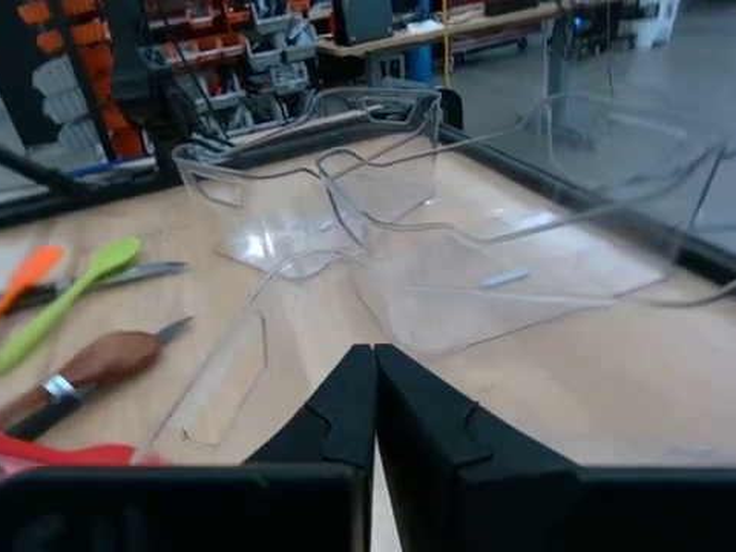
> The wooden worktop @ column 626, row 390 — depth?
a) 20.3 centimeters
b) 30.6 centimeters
b
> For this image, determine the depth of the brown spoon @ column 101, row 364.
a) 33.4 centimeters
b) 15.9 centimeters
a
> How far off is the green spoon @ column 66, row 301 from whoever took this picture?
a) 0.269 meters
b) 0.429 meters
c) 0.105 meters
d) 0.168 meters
b
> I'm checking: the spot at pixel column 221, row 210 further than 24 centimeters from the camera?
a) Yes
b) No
a
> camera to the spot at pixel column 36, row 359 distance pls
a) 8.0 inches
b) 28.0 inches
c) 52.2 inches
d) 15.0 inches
d
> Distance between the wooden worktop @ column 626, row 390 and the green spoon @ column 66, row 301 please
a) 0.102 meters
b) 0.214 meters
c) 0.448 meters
c
